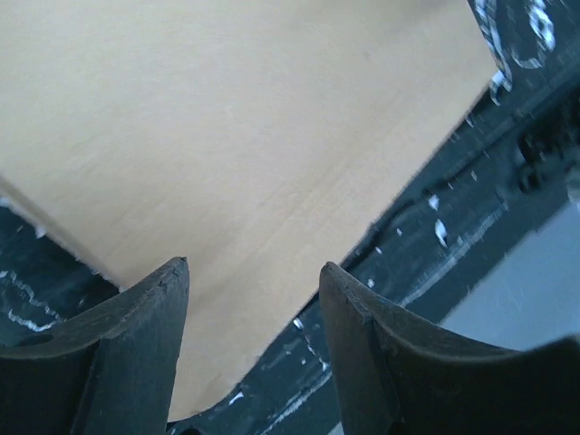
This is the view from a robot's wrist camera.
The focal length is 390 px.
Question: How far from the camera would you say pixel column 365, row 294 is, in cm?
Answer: about 10.8 cm

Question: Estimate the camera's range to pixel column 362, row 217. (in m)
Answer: about 0.242 m

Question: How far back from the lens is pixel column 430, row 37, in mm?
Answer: about 245 mm

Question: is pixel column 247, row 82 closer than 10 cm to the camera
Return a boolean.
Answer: false

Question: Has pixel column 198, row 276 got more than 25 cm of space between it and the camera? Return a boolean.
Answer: false

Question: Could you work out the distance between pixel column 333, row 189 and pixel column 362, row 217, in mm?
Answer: about 28 mm

